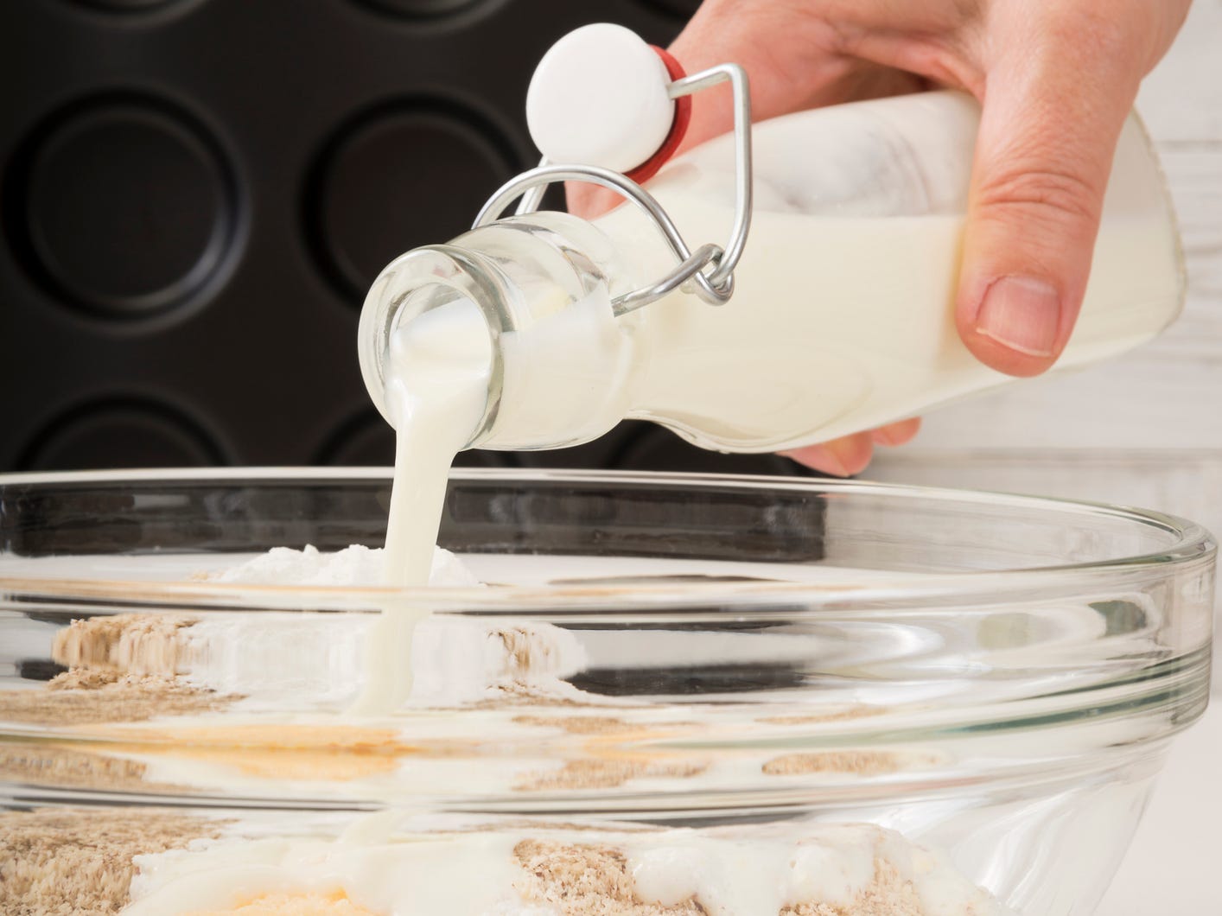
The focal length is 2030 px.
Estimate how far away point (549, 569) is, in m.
0.452
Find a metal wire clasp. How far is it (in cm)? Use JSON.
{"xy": [692, 263], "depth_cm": 33.5}
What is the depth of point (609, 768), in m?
0.282
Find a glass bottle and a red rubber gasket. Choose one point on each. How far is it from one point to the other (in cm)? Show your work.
Glass bottle: pixel (787, 306), depth: about 37.1 cm
Red rubber gasket: pixel (676, 124), depth: about 38.3 cm
Gap across the image: about 4.1 cm
Depth gap = 38.3 - 37.1 = 1.2 cm
Straight-line distance = sqrt(gap across the image^2 + depth gap^2) = sqrt(4.1^2 + 1.2^2) = 4.3 cm
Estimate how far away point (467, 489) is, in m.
0.462
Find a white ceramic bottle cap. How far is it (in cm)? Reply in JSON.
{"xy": [600, 99], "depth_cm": 37.7}
